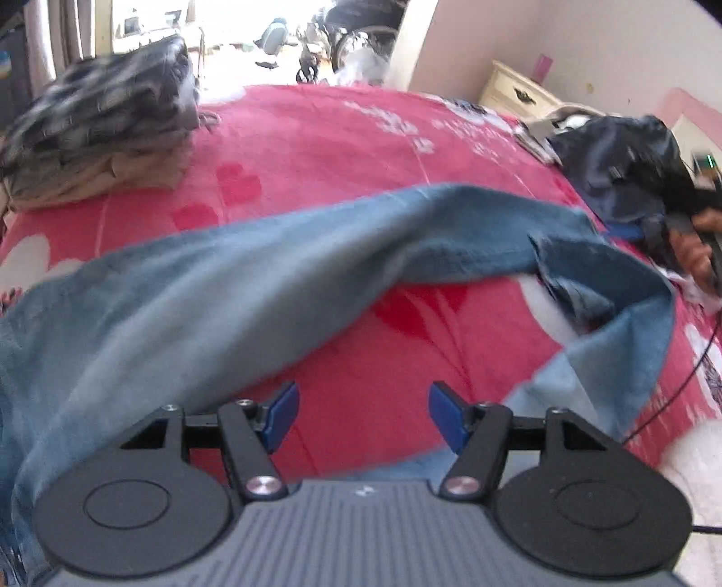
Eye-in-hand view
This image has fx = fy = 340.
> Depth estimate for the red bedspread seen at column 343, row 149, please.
approximately 0.399 m
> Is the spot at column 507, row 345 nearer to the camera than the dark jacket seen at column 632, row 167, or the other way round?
the spot at column 507, row 345
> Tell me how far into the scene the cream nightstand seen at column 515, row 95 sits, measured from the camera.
approximately 1.203 m
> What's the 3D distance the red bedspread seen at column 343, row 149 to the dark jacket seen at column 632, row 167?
approximately 0.661 m
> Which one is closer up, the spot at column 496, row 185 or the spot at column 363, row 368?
the spot at column 363, row 368
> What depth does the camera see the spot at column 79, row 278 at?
approximately 0.187 m
